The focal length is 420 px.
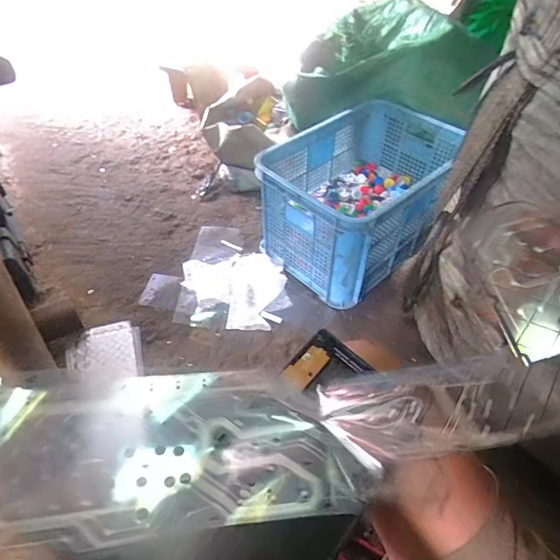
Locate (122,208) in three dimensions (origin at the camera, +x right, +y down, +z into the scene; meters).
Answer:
(-0.509, -0.233, 1.353)

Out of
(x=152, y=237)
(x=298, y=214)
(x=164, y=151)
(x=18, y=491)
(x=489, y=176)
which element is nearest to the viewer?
(x=18, y=491)

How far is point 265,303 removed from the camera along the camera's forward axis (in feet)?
3.588

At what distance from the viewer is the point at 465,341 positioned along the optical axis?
77.6 cm

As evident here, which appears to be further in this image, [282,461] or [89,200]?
[89,200]

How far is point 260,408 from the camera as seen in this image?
0.300m

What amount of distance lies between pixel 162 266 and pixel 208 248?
0.473ft

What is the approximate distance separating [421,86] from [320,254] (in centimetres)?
59.3

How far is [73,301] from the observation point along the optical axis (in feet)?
3.466

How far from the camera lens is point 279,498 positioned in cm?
24.9

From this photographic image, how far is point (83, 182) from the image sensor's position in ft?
4.658

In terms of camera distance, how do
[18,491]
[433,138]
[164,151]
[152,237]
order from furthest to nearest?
[164,151], [152,237], [433,138], [18,491]

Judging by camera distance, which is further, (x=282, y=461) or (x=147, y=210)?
(x=147, y=210)

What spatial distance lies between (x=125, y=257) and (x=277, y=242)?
440 mm

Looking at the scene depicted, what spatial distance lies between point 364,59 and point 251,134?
395 millimetres

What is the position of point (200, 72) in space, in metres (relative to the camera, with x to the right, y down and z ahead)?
(-0.282, -0.735, 1.478)

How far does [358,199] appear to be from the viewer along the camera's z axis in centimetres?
123.1

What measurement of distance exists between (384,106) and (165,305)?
2.677 feet

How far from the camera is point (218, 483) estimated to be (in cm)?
26.1

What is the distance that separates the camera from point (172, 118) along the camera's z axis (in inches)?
67.81

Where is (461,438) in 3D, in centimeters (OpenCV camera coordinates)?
(10.4, 9.1, 23.9)

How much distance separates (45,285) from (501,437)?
3.805 feet

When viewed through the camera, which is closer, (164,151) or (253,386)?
(253,386)
